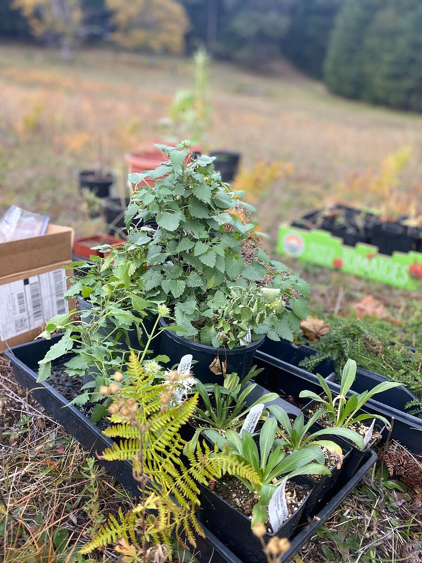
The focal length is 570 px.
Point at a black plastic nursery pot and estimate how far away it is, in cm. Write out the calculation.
Position in the image: (207, 356)
Edges: (159, 344), (251, 365)
Apparent span = √((251 - 159)² + (365 - 344)²) = 94 px
True span ≈ 14.0 cm
Distance from the camera = focal length × true span / apparent span = 570 × 14.0 / 94 = 84.9 cm
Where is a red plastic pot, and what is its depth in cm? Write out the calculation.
Position in the image: (147, 162)
Edges: (127, 164), (190, 157)
Apparent span = √((190 - 127)² + (164 - 157)²) = 63 px
True span ≈ 18.7 cm
Distance from the camera = focal length × true span / apparent span = 570 × 18.7 / 63 = 169.2 cm
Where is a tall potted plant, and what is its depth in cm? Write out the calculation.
Position in the image: (209, 267)
Edges: (160, 147), (250, 366)
Apparent span = √((250 - 160)² + (366 - 147)²) = 237 px
True span ≈ 35.9 cm
Distance from the camera = focal length × true span / apparent span = 570 × 35.9 / 237 = 86.3 cm
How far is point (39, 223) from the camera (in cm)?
113.2
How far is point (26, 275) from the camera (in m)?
1.074
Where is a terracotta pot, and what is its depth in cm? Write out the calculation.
Position in the image: (94, 241)
Edges: (73, 249), (123, 240)
Apparent span = √((123 - 73)² + (249 - 240)²) = 51 px
True span ≈ 12.4 cm
Distance from the camera = focal length × true span / apparent span = 570 × 12.4 / 51 = 138.6 cm
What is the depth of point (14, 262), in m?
1.050
